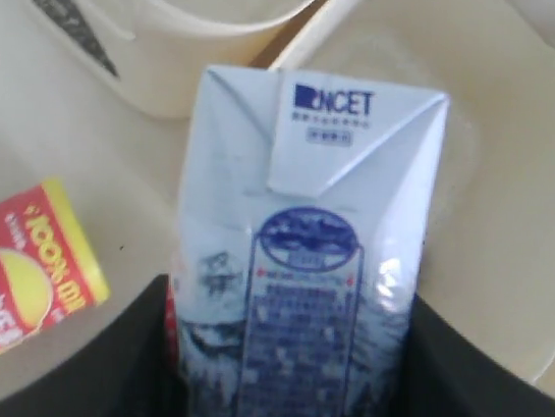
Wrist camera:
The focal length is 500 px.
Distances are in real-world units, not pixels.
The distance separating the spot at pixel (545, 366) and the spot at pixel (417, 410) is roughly 170 millimetres.
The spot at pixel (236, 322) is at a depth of 85 millimetres.
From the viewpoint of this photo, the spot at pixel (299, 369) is 79 millimetres away.
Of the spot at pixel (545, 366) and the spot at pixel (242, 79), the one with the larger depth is the spot at pixel (545, 366).
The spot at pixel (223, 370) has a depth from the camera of 78 millimetres.
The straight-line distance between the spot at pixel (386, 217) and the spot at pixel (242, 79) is 33 millimetres.
